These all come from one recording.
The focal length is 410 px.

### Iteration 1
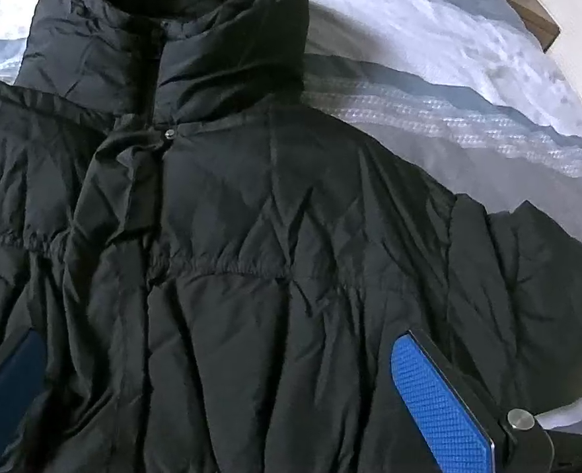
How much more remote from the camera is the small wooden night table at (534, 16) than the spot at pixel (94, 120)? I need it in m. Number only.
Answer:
0.921
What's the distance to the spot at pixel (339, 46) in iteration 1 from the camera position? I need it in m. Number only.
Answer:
0.467
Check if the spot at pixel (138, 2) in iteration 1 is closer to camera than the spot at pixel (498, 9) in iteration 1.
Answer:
yes

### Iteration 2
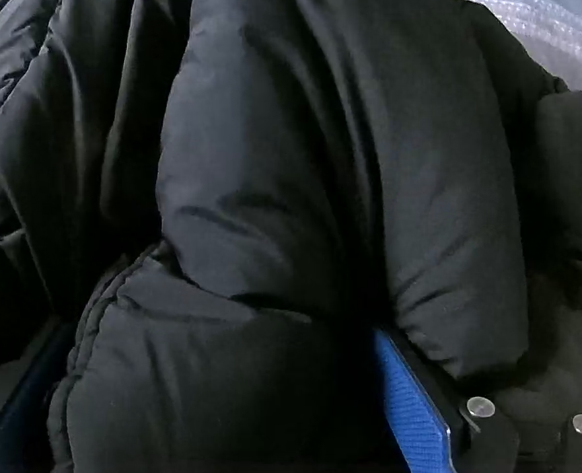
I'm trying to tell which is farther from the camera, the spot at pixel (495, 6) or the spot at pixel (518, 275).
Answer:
spot at pixel (495, 6)
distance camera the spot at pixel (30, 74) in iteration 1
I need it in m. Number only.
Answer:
0.284
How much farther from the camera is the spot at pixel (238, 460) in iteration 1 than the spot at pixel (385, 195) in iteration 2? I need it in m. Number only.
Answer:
0.107
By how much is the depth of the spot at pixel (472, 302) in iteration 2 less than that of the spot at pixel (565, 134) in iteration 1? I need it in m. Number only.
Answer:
0.467
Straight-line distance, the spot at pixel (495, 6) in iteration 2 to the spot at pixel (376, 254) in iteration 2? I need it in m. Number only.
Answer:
0.278
